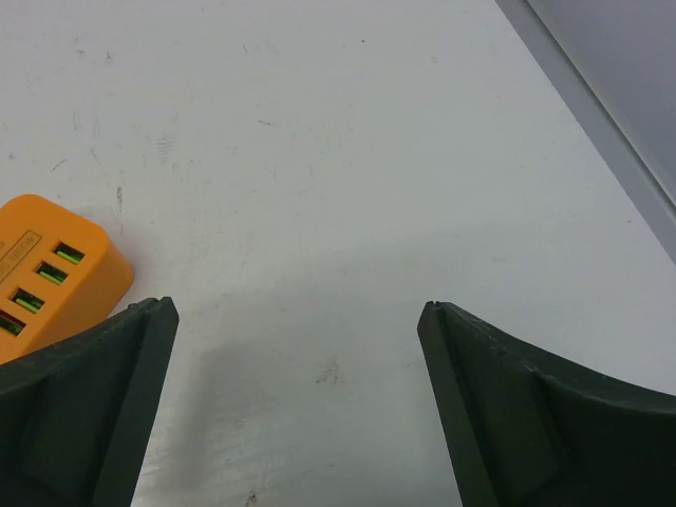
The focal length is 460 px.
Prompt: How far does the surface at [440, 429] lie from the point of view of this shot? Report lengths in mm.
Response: Its depth is about 180 millimetres.

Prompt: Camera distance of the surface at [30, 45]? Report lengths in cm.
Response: It's roughly 25.4 centimetres from the lens.

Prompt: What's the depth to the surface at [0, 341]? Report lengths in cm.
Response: Looks like 14.5 centimetres.

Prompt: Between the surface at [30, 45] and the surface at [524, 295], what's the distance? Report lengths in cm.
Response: Straight line: 30.2 centimetres.

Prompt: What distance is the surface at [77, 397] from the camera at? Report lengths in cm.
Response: Close to 8.6 centimetres.

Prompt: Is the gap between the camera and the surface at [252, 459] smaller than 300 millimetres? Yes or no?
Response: yes

